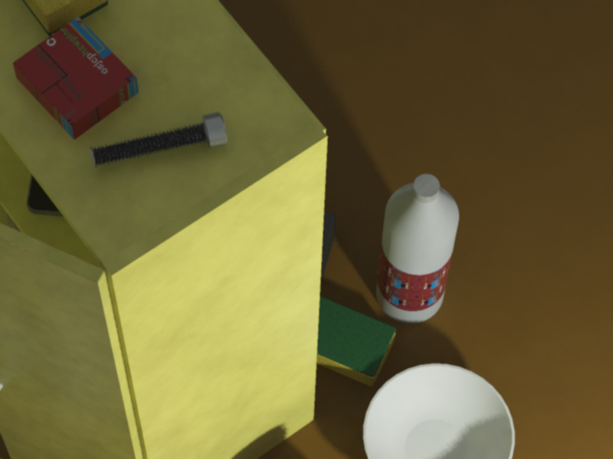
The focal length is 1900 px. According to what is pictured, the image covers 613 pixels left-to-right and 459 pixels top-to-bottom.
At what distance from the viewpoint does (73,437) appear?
2.120 m

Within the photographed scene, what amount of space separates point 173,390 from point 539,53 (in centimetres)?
89.7

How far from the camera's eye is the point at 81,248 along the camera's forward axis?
193.2 centimetres

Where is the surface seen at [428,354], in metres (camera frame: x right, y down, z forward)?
(0.157, 0.161, 2.437)

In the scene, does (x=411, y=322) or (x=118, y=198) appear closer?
(x=118, y=198)

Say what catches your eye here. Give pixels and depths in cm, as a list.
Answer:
- box [76, 77]: 169.7 cm
- bottle [416, 250]: 225.2 cm

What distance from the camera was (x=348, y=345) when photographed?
7.868ft

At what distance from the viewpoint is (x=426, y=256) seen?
2.267 m

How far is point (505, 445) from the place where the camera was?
234.0cm

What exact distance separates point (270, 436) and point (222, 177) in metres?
0.712

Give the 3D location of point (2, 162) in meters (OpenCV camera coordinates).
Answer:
(-0.315, -0.070, 1.972)

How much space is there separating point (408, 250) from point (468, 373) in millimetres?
204

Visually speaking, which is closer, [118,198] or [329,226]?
[118,198]

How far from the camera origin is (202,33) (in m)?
1.753

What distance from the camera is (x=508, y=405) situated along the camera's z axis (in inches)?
94.82

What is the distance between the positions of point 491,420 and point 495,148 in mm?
401

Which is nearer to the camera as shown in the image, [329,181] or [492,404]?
[492,404]

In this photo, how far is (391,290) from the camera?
2.386 m
